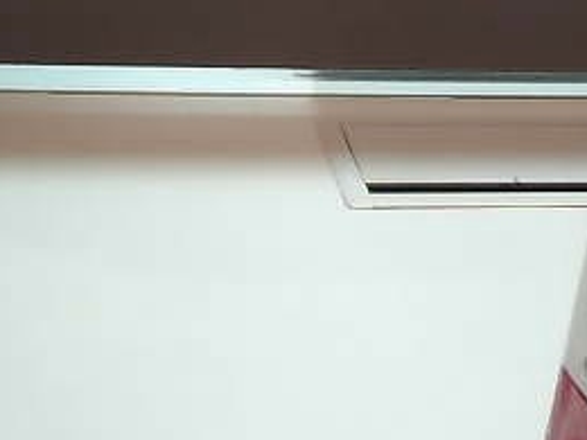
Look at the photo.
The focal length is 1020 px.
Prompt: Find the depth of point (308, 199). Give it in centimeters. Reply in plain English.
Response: Its depth is about 53 centimetres.

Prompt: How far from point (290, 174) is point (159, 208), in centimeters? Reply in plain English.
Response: Roughly 8 centimetres.

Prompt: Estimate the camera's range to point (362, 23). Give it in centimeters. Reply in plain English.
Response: That's 64 centimetres.

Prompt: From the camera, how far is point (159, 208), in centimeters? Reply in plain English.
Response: I'd estimate 52 centimetres.

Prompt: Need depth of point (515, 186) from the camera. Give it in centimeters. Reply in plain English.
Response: Somewhere near 56 centimetres.

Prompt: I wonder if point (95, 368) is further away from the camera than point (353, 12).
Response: Nope.

